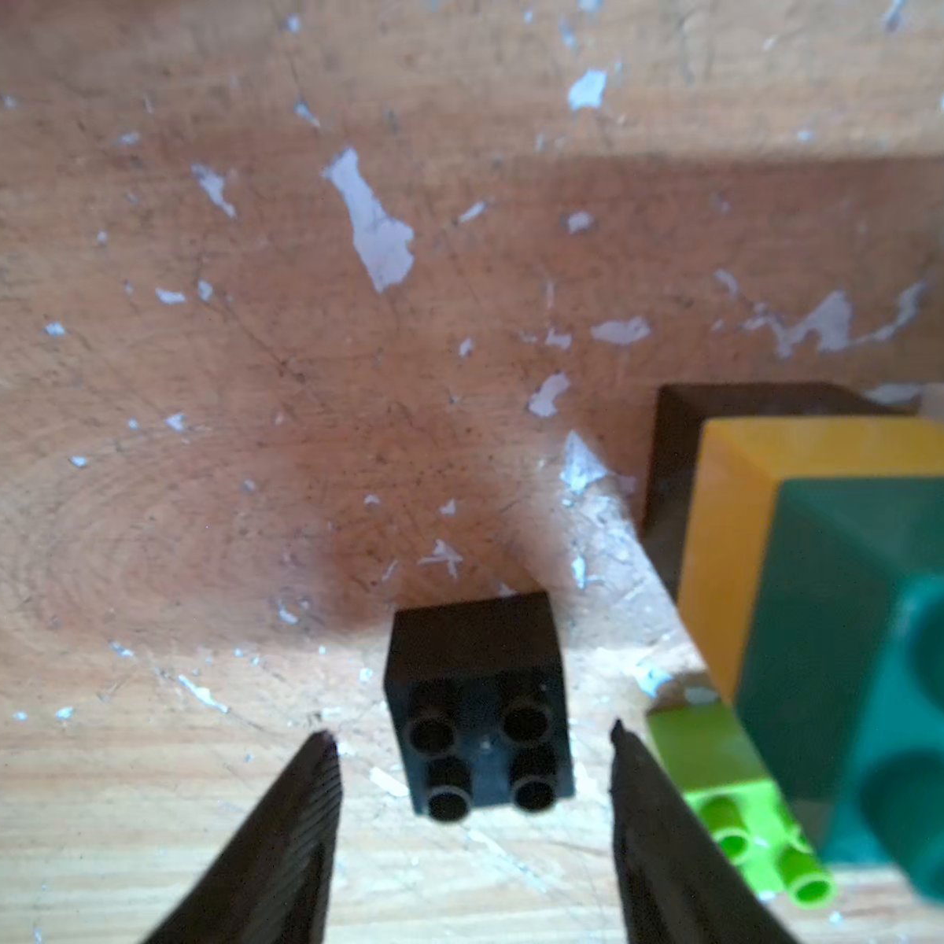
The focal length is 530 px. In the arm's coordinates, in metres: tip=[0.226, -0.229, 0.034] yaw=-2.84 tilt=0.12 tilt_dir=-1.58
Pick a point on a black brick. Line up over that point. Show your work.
Black brick: at (479, 702)
Where the gripper would land: (466, 756)
Error right in the picture ≈ 0.002 m
Error up in the picture ≈ 0.011 m
Picture right, in the arm's axes = (cos(yaw), sin(yaw)) = (cos(-2.84), sin(-2.84)) = (-0.955, -0.297)
Picture up, in the arm's axes = (-sin(yaw), cos(yaw)) = (0.297, -0.955)
Move = error right * picture right + error up * picture up = 0.002 * (-0.955, -0.297) + 0.011 * (0.297, -0.955) = (0.001, -0.011) m
Goal = tip + move = (0.226, -0.229) + (0.001, -0.011) = (0.227, -0.240) m
Length of the move = sqrt(0.001^2 + (-0.011)^2) = 0.011 m
Lined up before the move (within 0.02 m)? 0.011 < 0.02, so yes
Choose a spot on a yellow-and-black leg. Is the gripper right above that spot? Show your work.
Yellow-and-black leg: at (757, 506)
Where the gripper would land: (466, 756)
Error right in the picture ≈ 0.033 m
Error up in the picture ≈ 0.053 m
Picture right, in the arm's axes = (cos(yaw), sin(yaw)) = (cos(-2.84), sin(-2.84)) = (-0.955, -0.297)
Picture up, in the arm's axes = (-sin(yaw), cos(yaw)) = (0.297, -0.955)
Move = error right * picture right + error up * picture up = 0.033 * (-0.955, -0.297) + 0.053 * (0.297, -0.955) = (-0.016, -0.060) m
Goal = tip + move = (0.226, -0.229) + (-0.016, -0.060) = (0.210, -0.289) m
Length of the move = sqrt((-0.016)^2 + (-0.060)^2) = 0.062 m
Lined up (within 0.02 m)? 0.062 >= 0.02, so no
